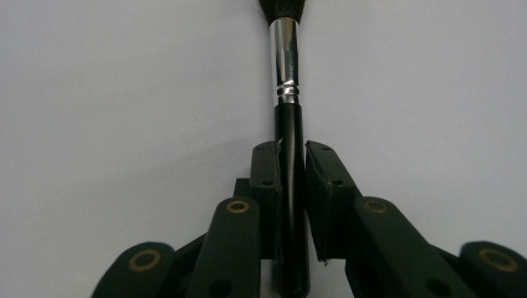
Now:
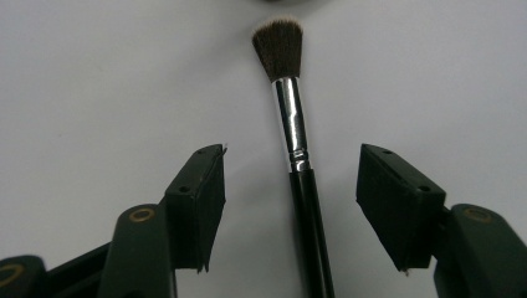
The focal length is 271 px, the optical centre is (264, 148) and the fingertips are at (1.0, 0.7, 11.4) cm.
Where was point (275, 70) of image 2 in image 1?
[273, 5]
